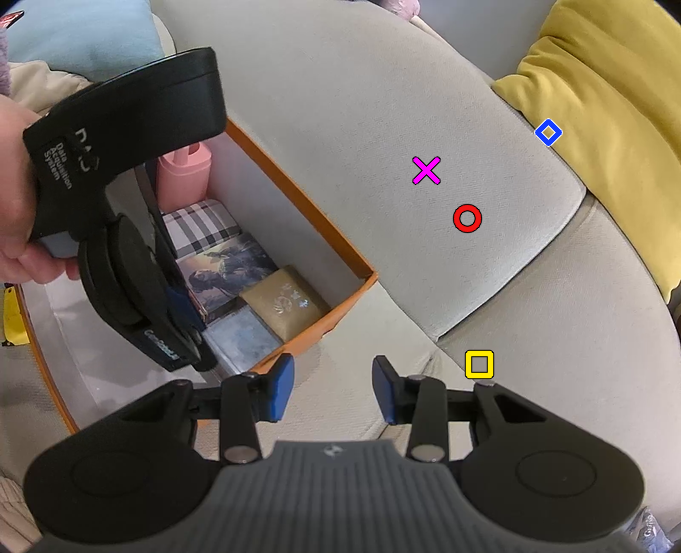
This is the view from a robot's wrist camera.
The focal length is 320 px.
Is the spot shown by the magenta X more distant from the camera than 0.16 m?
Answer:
yes
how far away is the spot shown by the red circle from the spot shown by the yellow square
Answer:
approx. 0.202 m
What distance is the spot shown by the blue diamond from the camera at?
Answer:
approx. 0.296 m
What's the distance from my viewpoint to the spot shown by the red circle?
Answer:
approx. 0.360 m
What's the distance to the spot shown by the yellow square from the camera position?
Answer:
approx. 0.409 m
